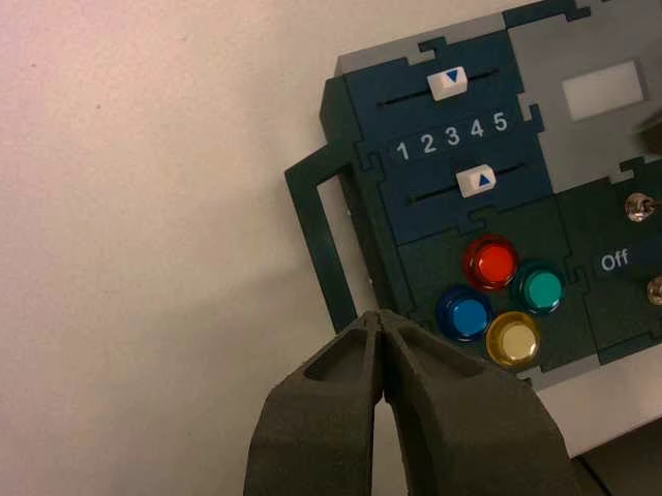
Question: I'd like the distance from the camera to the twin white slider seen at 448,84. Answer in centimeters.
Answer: 23.4cm

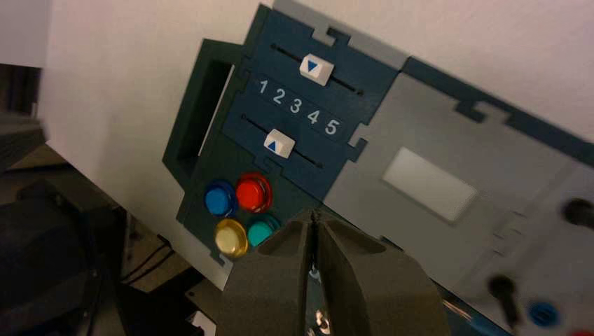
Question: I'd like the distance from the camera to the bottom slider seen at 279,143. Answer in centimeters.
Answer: 20.1cm

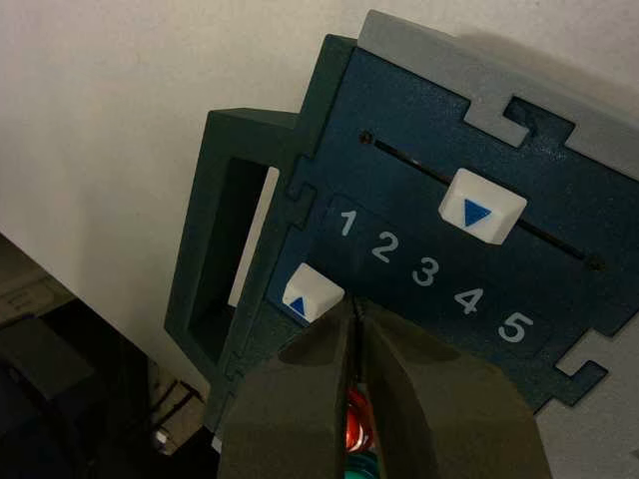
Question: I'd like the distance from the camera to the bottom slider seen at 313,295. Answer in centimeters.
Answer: 14.4cm

